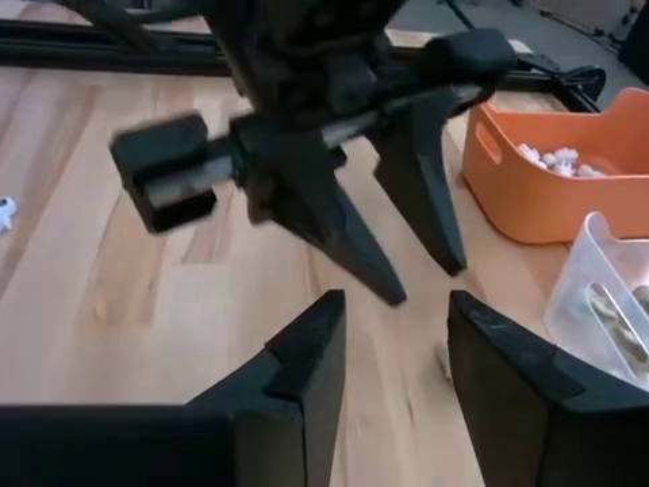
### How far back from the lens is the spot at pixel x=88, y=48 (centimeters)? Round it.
48 cm.

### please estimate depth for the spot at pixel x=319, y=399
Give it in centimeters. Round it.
Depth: 7 cm.

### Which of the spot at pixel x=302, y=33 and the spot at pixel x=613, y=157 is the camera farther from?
The spot at pixel x=613, y=157, it's more distant.

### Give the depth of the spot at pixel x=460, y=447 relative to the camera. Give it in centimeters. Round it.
It's about 23 cm away.

